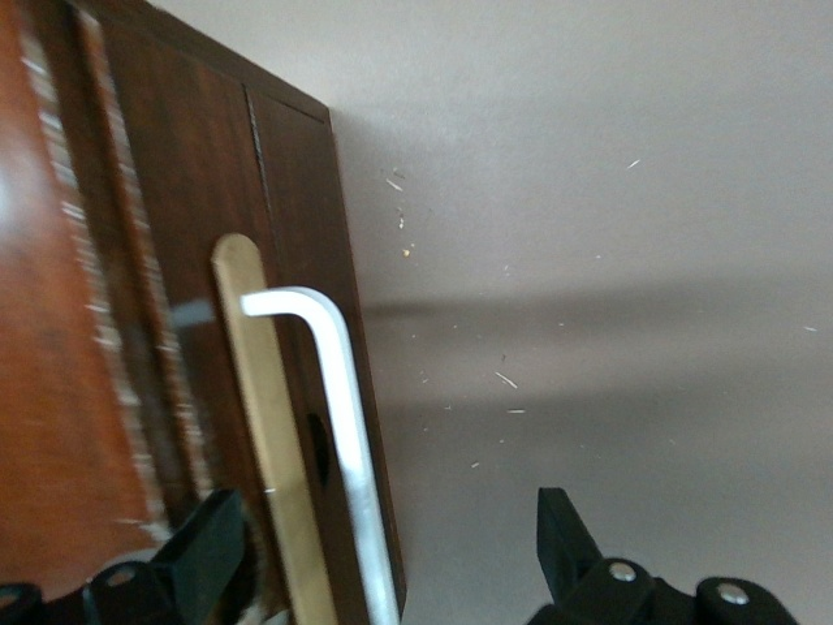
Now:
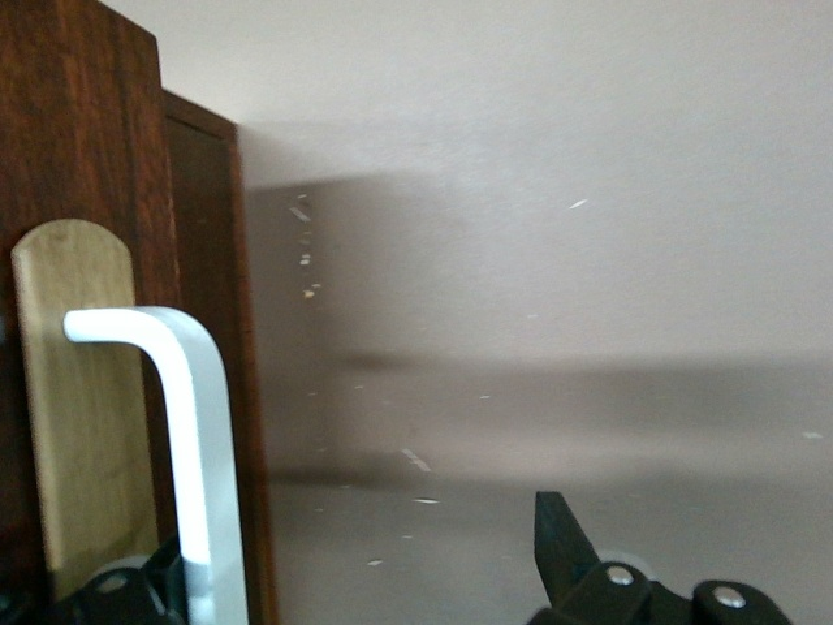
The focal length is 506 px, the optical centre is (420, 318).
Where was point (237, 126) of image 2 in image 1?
[329, 109]
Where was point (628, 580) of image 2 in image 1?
on the gripper
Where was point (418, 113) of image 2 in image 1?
[497, 93]
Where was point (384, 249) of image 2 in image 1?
[472, 210]
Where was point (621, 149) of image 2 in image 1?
[668, 117]
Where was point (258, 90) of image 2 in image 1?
[348, 76]
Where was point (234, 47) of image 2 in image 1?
[322, 37]
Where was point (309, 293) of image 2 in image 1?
[407, 252]
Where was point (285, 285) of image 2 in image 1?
[385, 247]
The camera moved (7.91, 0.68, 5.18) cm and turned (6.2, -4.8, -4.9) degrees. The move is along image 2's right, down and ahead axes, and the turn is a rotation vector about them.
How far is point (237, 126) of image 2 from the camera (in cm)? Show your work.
In image 1: (329, 109)
Lens distortion: small
Without the rotation = (329, 109) rotated by (-6.2, 4.8, 4.9) degrees = (390, 167)
Disparity in x = 390 − 237 = 153 px
Pixels from centre = 390 − 420 = -30 px
Depth = (focal length × move right − pixels from centre × move ahead) ÷ disparity = (506 × 7.91 − (-30) × 5.18) ÷ 153 = (4002.46 − (-155.4)) ÷ 153 = 4157.86 ÷ 153 = 27.2 cm
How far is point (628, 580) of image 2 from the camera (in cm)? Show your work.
In image 1: it moves with the camera, so can't triangulate
Estimated depth ≈ 10.1 cm
